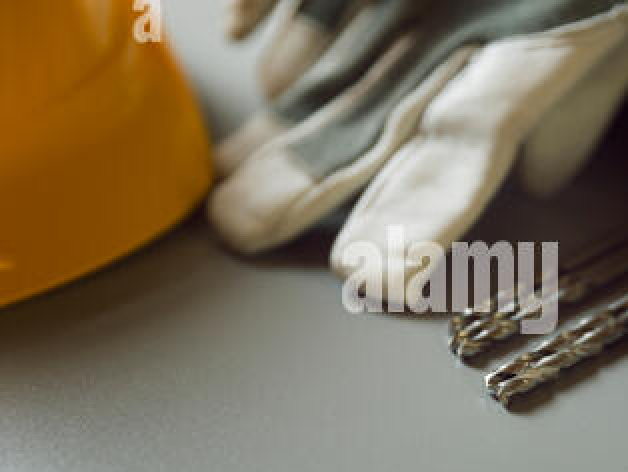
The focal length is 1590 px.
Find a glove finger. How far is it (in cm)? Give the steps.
Location: (469, 145)
Opposite edges: (343, 275), (605, 19)
Size in pixels = √((605 - 343)² + (275 - 19)²) = 366 px
Actual size ≈ 12.0 cm
Distance from the camera = focal length · actual size / size in pixels = 1590 · 12.0 / 366 = 52.1 cm
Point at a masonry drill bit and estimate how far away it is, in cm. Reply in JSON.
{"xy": [607, 327], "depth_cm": 49.4}
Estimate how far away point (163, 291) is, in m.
0.528
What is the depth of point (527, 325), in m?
0.502
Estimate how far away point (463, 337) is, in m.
0.495
